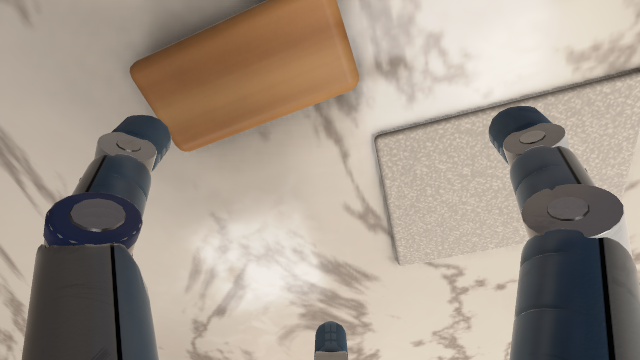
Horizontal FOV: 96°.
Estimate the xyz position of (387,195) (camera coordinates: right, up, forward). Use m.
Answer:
(0.053, -0.012, 0.228)

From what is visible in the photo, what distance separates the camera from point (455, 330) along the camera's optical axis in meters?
0.317

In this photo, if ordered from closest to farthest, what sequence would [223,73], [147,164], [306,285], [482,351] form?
[147,164] < [223,73] < [306,285] < [482,351]

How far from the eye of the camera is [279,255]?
269 millimetres

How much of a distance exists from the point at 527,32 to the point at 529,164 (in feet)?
0.487

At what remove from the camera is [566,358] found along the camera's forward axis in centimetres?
4.5

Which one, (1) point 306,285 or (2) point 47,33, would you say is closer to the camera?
(2) point 47,33

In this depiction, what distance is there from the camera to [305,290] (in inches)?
11.45

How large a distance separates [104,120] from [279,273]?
0.191 meters

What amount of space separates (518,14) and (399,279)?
0.228 m

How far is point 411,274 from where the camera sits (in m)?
0.278

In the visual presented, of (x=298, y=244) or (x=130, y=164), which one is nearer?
(x=130, y=164)

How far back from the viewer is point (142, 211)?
0.082 meters

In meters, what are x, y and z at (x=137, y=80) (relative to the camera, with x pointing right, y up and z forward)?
(-0.108, 0.059, 0.172)

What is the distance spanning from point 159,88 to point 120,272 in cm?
14.7

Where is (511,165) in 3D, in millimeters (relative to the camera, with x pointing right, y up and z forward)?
(60, 5, 91)

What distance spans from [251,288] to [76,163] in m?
0.184

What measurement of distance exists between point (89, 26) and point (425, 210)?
0.264 metres

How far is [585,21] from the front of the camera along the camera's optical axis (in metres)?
0.177

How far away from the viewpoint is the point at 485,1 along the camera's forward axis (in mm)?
172

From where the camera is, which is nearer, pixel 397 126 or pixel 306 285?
pixel 397 126

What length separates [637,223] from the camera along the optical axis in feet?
0.809

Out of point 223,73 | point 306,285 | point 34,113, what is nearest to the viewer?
point 223,73
